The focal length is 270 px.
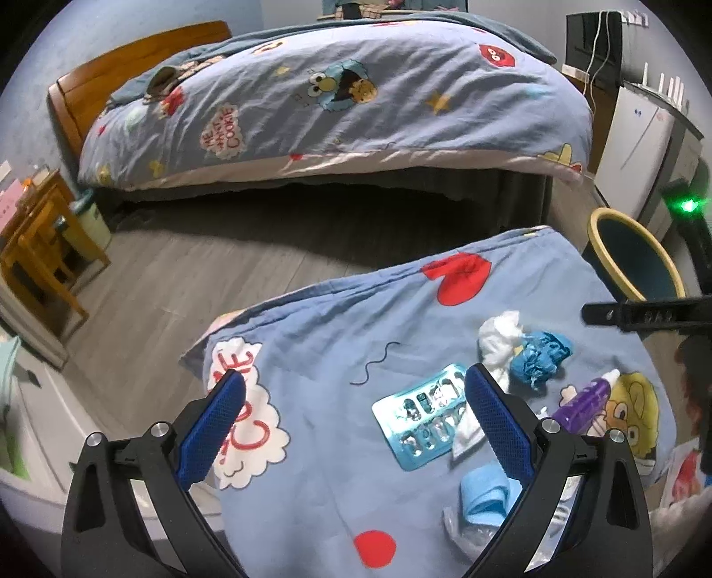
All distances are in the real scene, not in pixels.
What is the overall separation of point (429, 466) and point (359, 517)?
73mm

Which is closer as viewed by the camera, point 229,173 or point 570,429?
point 570,429

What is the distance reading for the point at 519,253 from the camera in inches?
12.54

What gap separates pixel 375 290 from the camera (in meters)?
0.29

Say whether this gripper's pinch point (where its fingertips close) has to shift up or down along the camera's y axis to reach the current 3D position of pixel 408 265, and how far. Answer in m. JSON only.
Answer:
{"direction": "up", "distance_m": 0.069}

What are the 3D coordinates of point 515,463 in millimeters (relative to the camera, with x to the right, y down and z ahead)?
(48, 51, 61)

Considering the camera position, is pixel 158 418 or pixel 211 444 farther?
pixel 158 418

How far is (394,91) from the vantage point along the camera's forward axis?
412mm

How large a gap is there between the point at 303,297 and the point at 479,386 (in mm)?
227

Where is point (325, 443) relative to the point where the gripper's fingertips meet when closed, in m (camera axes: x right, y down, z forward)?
(-0.026, 0.092, 0.077)

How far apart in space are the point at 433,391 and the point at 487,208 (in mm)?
493

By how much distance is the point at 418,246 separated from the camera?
26.50 inches

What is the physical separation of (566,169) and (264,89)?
2.062 feet

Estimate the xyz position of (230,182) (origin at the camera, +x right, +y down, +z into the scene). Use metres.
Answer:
(-0.370, -0.329, 0.701)

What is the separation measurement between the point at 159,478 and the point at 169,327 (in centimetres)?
69.1

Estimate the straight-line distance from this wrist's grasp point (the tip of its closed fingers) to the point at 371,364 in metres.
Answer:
0.13

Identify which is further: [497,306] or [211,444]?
[497,306]

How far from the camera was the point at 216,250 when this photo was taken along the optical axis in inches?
28.94

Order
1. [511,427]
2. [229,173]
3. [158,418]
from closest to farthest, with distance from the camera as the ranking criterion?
[511,427] < [158,418] < [229,173]

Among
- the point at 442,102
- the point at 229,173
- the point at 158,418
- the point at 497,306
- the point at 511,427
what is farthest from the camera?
the point at 229,173

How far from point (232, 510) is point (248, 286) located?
0.54 m

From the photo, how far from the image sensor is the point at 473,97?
352mm

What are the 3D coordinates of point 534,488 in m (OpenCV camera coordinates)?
(0.041, 0.045, 0.041)

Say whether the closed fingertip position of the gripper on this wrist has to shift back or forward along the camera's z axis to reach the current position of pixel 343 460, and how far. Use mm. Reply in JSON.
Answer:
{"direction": "forward", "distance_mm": 68}

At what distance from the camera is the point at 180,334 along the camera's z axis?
566 millimetres

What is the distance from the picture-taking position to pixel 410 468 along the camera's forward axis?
191 millimetres

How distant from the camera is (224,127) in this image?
0.55m
